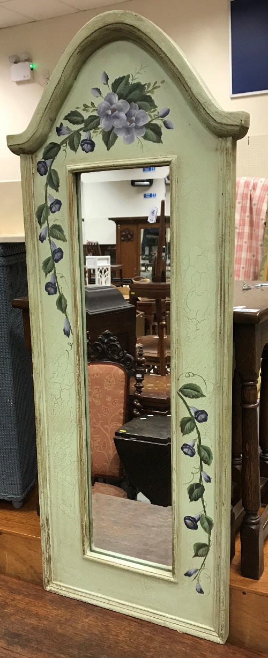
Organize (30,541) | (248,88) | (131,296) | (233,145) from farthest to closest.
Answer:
(248,88), (30,541), (131,296), (233,145)

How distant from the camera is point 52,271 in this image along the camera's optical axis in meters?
1.27

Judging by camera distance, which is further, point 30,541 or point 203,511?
point 30,541

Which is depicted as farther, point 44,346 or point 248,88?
point 248,88

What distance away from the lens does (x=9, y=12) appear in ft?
14.5

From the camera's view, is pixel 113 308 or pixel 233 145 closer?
pixel 233 145

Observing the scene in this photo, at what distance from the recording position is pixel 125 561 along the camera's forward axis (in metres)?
1.31

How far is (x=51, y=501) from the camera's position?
139cm

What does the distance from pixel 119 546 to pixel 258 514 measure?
1.19 feet

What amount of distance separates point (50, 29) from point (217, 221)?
4282mm

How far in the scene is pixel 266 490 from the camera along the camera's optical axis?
1610mm

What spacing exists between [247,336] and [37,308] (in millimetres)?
521

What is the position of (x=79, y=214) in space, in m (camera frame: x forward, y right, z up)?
(1.22, -0.13, 0.27)

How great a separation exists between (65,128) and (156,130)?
9.2 inches

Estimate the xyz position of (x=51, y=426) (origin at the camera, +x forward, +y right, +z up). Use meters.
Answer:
(1.36, -0.21, -0.25)

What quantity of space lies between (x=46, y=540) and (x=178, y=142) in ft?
3.47

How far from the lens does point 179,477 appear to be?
3.93 ft

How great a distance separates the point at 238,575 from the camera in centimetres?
128

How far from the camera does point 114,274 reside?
4.03 feet

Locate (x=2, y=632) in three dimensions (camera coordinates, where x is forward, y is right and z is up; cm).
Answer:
(130, -33, -75)

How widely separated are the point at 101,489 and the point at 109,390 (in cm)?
27

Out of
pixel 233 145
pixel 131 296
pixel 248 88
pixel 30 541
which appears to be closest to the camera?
pixel 233 145

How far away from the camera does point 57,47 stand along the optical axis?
4555 millimetres
